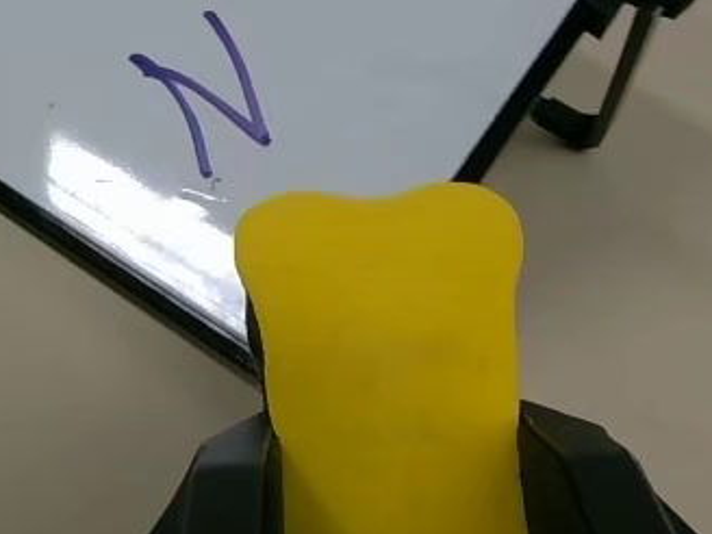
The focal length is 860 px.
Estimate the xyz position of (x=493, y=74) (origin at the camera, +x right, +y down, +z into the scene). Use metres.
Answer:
(0.030, -0.042, 0.195)

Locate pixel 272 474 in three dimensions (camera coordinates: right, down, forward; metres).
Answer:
(-0.008, 0.020, 0.083)

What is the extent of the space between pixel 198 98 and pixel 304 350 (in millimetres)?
119

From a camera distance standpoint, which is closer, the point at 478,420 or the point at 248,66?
the point at 478,420

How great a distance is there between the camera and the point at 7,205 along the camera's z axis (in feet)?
0.639

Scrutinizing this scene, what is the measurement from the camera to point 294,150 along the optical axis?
192mm

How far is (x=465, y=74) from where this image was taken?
7.71 inches

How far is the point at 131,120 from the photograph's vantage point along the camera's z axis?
19.8cm

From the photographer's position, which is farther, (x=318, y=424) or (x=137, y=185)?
(x=137, y=185)

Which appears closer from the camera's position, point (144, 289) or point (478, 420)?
point (478, 420)

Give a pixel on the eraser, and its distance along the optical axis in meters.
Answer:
(389,472), 0.088 meters

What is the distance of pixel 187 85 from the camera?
200mm

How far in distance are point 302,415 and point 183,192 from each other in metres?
0.110

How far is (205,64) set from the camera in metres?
0.202

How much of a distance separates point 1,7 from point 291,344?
6.25 inches

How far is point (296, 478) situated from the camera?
0.088 m

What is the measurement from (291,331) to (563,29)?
0.424ft

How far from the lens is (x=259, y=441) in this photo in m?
0.086
